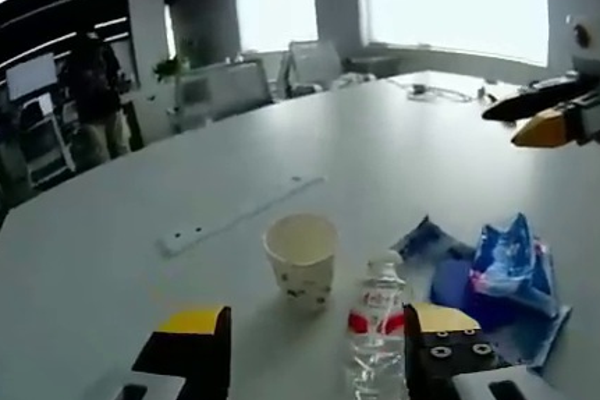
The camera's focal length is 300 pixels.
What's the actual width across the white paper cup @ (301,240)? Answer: ~5.4 centimetres
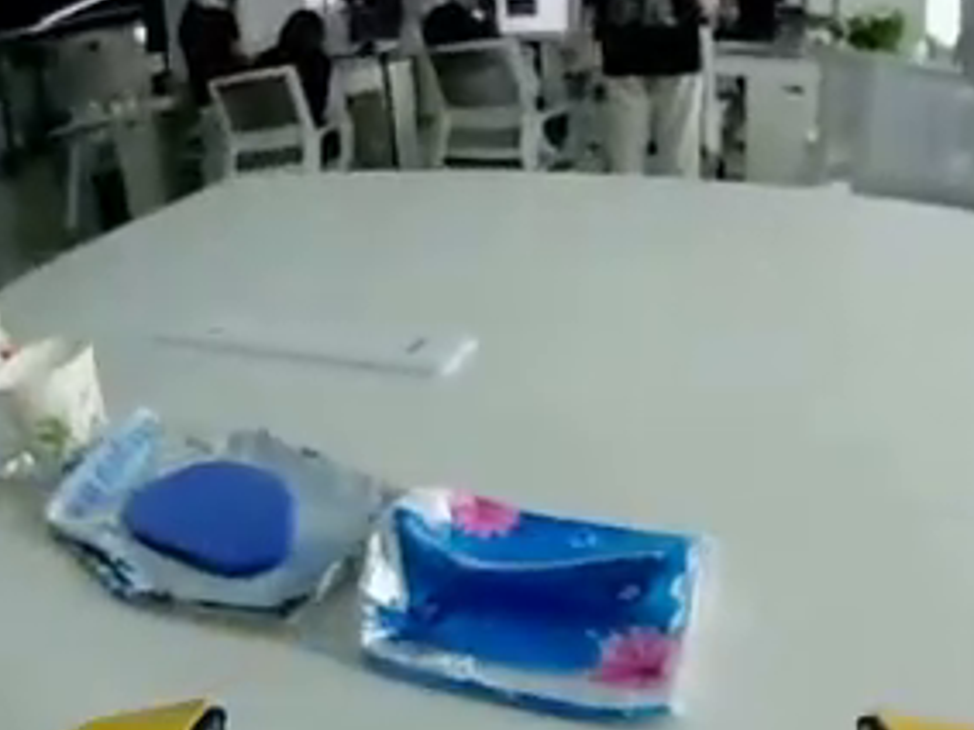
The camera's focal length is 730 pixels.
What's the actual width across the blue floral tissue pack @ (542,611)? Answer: ~13.5 centimetres
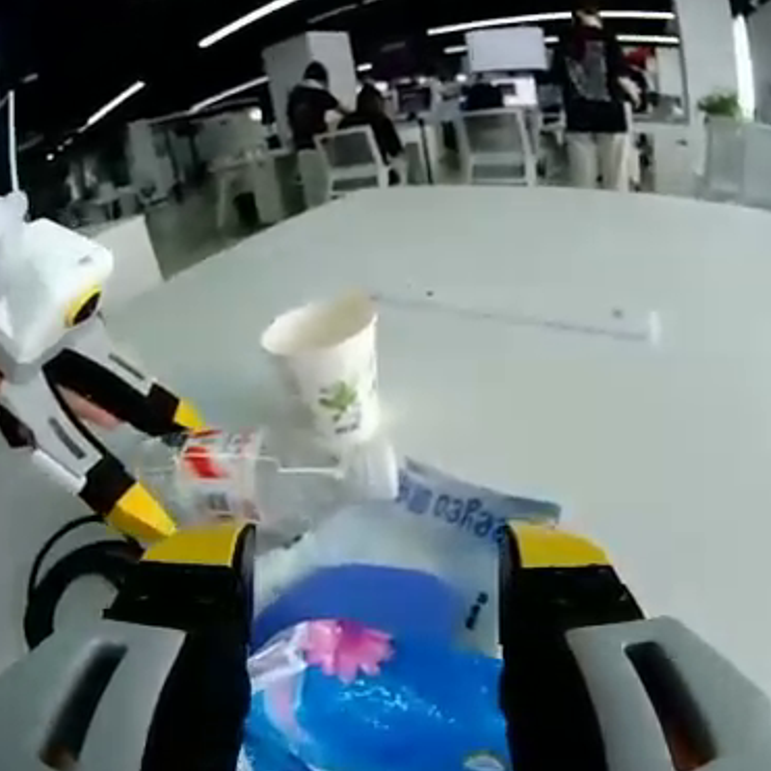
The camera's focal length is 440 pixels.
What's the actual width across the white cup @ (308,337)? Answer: ~5.6 centimetres
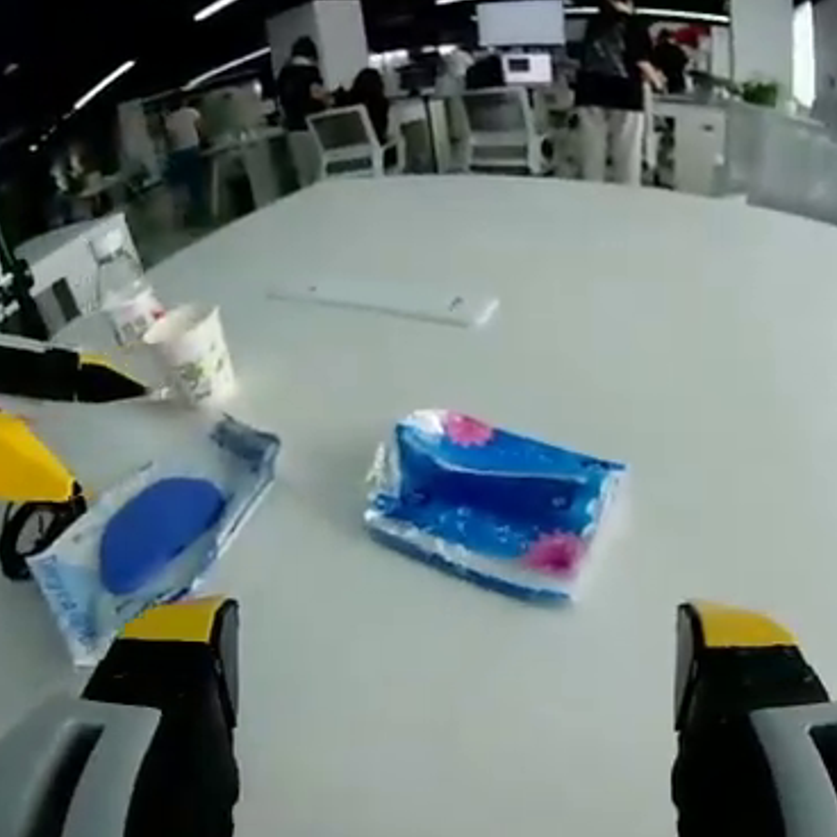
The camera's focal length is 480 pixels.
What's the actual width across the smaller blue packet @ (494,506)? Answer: ~13.5 centimetres
